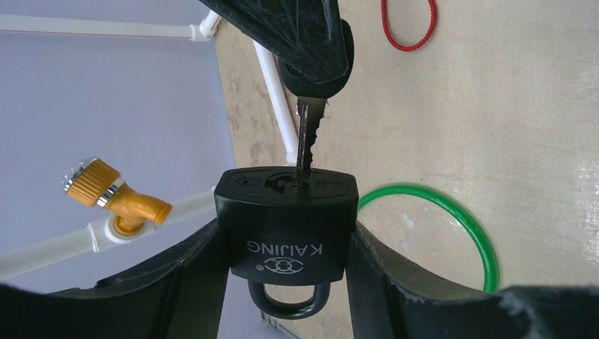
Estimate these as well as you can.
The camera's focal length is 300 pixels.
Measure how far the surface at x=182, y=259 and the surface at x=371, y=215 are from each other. about 384 millimeters
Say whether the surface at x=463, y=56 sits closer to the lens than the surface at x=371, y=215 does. yes
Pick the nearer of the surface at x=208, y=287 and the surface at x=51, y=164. the surface at x=208, y=287
